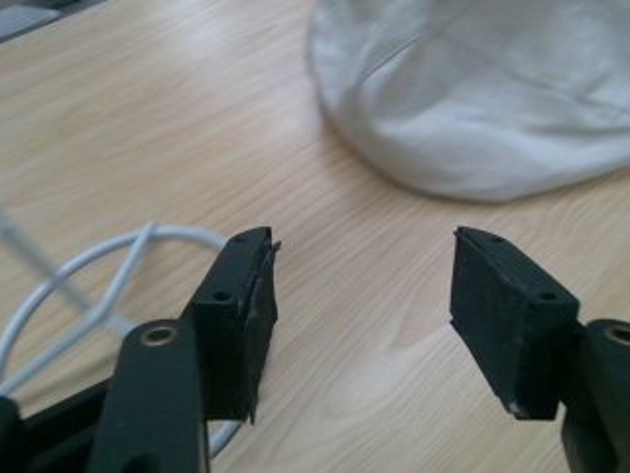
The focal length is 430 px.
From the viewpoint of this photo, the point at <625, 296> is 19.7 centimeters away.
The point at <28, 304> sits 22.4 centimeters from the camera.
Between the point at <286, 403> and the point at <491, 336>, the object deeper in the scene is the point at <286, 403>.
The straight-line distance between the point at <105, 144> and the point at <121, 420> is 29.5 centimeters.
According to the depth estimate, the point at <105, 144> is 30.4 centimeters from the camera.
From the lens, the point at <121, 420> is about 5.2 centimeters away.
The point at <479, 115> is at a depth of 23.6 centimeters.
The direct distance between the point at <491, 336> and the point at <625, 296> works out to 15.8 centimeters.
